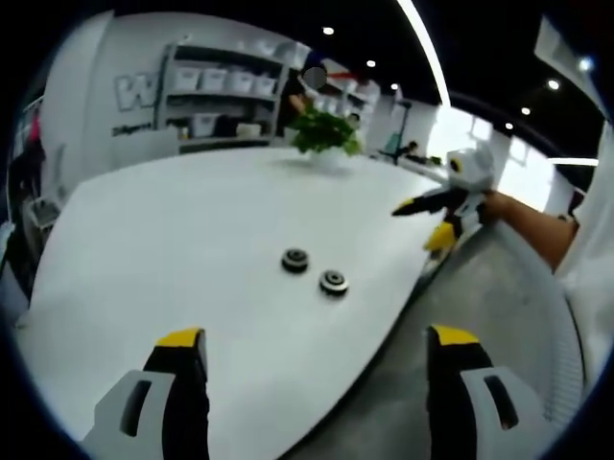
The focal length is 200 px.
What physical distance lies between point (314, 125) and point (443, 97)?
4.58 meters

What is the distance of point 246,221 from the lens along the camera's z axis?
1.353ft

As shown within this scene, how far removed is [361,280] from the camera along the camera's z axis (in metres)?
0.32

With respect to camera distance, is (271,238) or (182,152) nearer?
(271,238)

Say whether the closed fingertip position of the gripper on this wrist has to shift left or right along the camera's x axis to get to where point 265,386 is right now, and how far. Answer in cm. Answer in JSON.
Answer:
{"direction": "left", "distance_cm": 5.0}

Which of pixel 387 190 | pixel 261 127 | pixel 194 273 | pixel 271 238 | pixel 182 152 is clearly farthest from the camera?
pixel 261 127

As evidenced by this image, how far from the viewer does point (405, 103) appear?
1.71 meters

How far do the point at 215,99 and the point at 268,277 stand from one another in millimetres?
2770

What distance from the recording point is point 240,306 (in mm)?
238

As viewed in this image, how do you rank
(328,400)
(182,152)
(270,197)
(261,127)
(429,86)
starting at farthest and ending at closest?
(429,86) > (261,127) > (182,152) > (270,197) > (328,400)

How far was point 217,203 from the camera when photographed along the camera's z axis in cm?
46.2

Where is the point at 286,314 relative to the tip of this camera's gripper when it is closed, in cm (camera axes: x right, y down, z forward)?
(-3.6, 4.0, 12.7)

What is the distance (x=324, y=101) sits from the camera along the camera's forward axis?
300.7 cm

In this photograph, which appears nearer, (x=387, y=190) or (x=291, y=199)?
(x=291, y=199)

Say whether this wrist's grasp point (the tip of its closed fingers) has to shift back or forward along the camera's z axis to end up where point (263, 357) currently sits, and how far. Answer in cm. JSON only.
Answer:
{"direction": "forward", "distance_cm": 7.0}

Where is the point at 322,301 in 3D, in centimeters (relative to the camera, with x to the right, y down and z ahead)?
(1.4, 9.0, 27.2)

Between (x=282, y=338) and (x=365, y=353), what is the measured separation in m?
0.10

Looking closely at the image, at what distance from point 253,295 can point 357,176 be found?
2.800 ft

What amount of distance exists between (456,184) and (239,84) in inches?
92.12

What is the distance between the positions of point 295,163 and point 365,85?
13.212 feet

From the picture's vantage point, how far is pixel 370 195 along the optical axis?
2.440ft

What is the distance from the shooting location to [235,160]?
87.1 cm

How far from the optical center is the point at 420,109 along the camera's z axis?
402.0cm

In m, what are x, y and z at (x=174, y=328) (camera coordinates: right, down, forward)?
(-0.163, 0.109, 0.183)

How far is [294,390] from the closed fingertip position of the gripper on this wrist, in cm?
10.7

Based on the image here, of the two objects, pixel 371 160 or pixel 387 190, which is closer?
pixel 387 190

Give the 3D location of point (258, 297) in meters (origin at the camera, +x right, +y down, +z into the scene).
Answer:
(-0.072, 0.082, 0.257)
